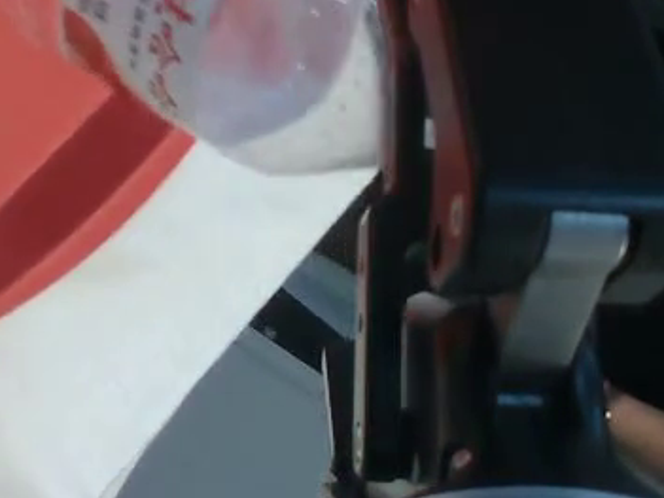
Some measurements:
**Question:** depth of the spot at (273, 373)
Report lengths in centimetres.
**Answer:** Approximately 130.0 cm.

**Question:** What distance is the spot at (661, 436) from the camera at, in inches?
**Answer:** Approximately 58.5 in.

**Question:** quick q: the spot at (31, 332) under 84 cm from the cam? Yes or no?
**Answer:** yes

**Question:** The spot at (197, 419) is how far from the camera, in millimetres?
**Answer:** The spot at (197, 419) sits about 1297 mm away.

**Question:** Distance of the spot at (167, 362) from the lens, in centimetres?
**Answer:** About 64.4 cm.

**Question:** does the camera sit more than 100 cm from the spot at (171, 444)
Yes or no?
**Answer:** yes

